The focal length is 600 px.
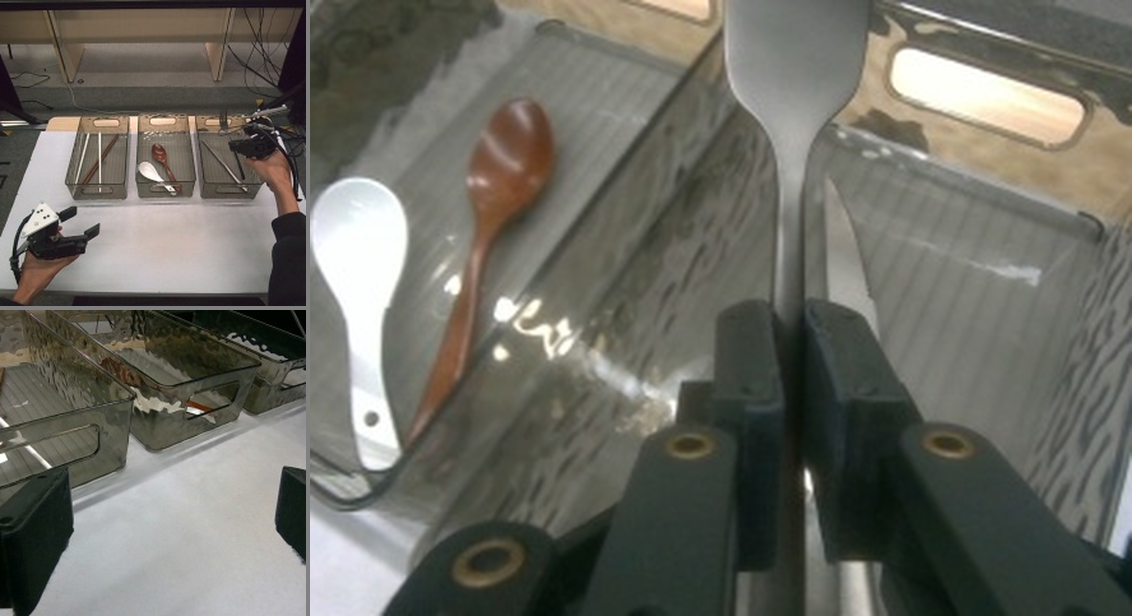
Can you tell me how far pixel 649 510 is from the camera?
5.6 cm

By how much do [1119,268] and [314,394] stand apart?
335 mm

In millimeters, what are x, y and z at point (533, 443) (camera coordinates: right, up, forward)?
(-58, -42, 186)

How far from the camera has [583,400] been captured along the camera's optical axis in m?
0.20

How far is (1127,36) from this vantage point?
1.29 metres

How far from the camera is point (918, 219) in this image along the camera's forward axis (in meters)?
0.28

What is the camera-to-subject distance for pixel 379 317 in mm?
257

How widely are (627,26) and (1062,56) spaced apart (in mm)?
223

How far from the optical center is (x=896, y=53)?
0.26 metres

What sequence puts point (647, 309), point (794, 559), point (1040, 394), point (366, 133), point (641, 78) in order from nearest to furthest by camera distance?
1. point (794, 559)
2. point (647, 309)
3. point (1040, 394)
4. point (366, 133)
5. point (641, 78)

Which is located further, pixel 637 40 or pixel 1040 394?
pixel 637 40

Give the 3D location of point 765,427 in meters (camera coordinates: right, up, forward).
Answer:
(0.005, -0.014, 0.069)

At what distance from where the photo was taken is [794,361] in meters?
0.09

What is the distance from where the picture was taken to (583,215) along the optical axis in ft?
0.65

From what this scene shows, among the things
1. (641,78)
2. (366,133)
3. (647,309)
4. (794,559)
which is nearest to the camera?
(794,559)

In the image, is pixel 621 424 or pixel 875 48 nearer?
pixel 621 424

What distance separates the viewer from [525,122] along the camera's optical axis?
0.952 feet

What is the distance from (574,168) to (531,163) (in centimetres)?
2.6

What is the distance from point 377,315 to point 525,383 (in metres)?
0.10

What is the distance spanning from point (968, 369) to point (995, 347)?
1.6 centimetres

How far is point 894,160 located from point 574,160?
0.16 m

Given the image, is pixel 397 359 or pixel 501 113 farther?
pixel 501 113

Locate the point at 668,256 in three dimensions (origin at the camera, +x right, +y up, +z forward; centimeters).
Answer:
(-1.9, 1.9, 21.9)
